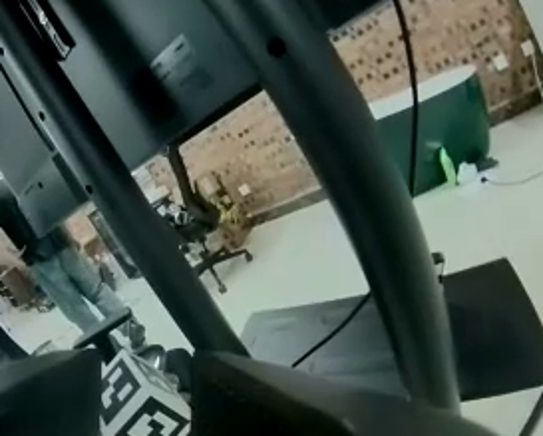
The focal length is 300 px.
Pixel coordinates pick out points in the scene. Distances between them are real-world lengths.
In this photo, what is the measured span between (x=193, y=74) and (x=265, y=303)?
1.812 m

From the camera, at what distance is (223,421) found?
3.31 inches

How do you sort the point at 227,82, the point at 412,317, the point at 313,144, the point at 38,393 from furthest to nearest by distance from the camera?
1. the point at 227,82
2. the point at 412,317
3. the point at 313,144
4. the point at 38,393

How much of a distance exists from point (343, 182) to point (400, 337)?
133mm

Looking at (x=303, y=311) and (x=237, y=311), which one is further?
(x=237, y=311)

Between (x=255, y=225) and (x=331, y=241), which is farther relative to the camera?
(x=255, y=225)

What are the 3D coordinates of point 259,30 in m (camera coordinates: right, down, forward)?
(0.000, -0.105, 0.158)

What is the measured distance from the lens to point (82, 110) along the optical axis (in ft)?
0.807

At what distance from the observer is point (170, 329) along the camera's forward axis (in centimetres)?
213.0

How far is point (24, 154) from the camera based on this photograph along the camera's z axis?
0.458 m

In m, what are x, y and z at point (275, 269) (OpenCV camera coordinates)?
(0.036, 0.376, 2.272)

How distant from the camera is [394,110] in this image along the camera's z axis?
6.021 feet

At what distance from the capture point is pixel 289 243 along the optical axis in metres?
2.506

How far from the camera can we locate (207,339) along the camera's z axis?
1.032ft

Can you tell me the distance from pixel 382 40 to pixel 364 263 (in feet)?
7.927

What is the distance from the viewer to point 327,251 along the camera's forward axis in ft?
7.135

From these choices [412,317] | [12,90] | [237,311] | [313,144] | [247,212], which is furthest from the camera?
[247,212]

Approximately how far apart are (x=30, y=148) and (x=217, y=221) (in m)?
1.974

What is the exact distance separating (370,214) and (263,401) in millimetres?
153

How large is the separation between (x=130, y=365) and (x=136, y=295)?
308.2 centimetres

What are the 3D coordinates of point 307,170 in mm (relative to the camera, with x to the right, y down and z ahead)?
(318, -410, 2728)

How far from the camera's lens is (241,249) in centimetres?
252.8

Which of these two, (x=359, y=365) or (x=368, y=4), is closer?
(x=368, y=4)
